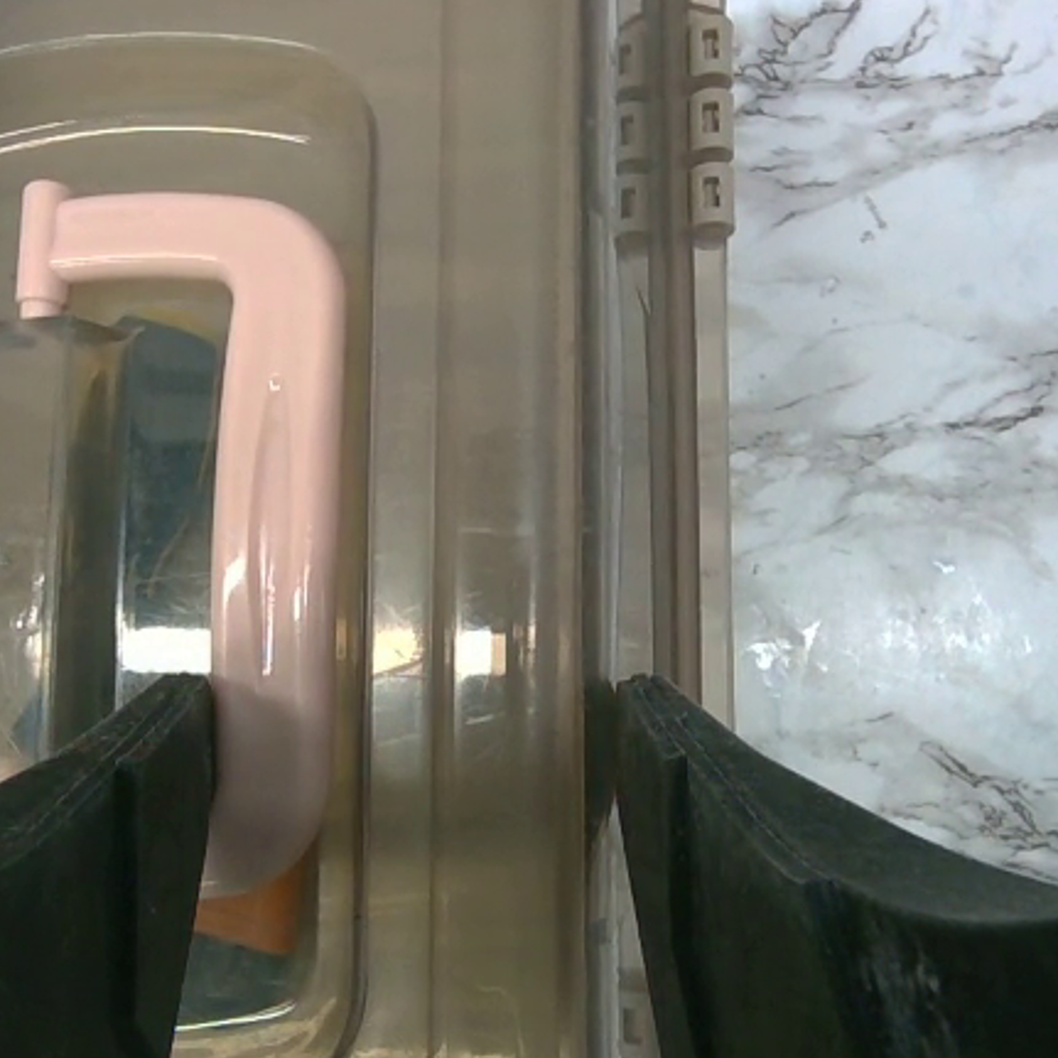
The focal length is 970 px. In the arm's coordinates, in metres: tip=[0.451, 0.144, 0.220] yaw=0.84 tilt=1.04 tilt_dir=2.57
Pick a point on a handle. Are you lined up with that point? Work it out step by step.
Handle: at (281, 423)
Spot straight below the gripper: (419, 697)
Gap right in the picture ≈ -0.018 m
Gap up in the picture ≈ 0.043 m
Picture right, in the arm's axes = (cos(yaw), sin(yaw)) = (cos(0.84), sin(0.84)) = (0.667, 0.745)
Picture up, in the arm's axes = (-sin(yaw), cos(yaw)) = (-0.745, 0.667)
Move = gap right × picture right + gap up × picture up = -0.018 × (0.667, 0.745) + 0.043 × (-0.745, 0.667) = (-0.044, 0.015) m
New position = tip + move = (0.451, 0.144) + (-0.044, 0.015) = (0.407, 0.159) m
Distance to move = √((-0.044)² + 0.015²) = 0.046 m
Lined up (within 0.02 m)? 0.046 ≥ 0.02, so no
